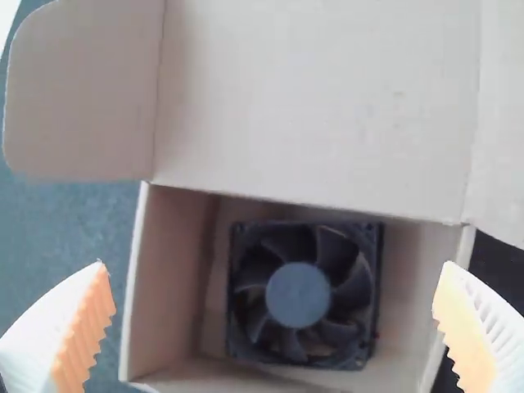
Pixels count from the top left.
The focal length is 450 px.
The true width of the fan at (303, 278) is 0.09 m.
Of the cardboard box at (251, 108) and the fan at (303, 278), the shallower in depth is the cardboard box.
The direct distance between the cardboard box at (251, 108) and the fan at (303, 278) works out to 0.10 m.
